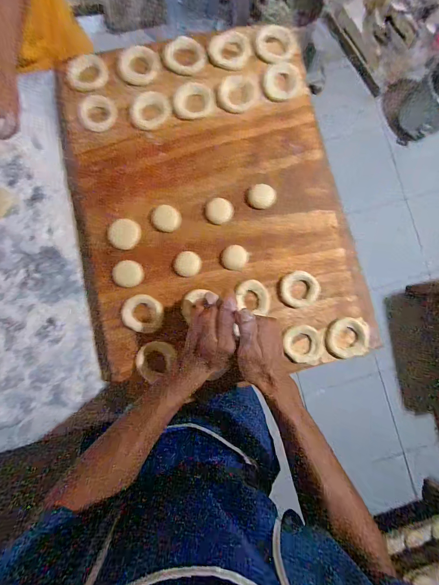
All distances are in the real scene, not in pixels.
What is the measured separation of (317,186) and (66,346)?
51.1cm

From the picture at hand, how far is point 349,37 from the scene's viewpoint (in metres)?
1.524

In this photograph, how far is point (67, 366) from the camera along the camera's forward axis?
502mm

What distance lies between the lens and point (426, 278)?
154.8 centimetres

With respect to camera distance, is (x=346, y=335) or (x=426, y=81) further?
(x=426, y=81)

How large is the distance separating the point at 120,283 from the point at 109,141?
0.235 m

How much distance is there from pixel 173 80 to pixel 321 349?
52.0cm

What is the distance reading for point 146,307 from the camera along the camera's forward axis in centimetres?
47.7

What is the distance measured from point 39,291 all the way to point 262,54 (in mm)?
565

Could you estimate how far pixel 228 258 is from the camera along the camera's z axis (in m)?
0.494

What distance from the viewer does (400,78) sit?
1470 millimetres

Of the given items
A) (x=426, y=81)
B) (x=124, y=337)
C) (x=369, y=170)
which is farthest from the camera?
(x=369, y=170)

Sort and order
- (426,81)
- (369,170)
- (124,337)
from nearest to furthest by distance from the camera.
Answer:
(124,337)
(426,81)
(369,170)

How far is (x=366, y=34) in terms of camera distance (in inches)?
58.45

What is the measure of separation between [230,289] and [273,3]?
4.964 feet

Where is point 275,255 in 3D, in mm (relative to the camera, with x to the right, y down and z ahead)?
(97, -64, 512)

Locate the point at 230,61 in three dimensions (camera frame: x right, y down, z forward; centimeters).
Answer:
(2.0, -40.6, 52.3)

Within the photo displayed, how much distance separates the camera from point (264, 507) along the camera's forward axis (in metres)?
0.422

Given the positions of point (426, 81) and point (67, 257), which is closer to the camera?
point (67, 257)

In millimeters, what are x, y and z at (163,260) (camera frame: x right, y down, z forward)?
(-92, -52, 489)

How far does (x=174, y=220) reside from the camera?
494mm

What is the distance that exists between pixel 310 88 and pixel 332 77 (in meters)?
0.281

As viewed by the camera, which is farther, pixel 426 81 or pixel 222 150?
pixel 426 81
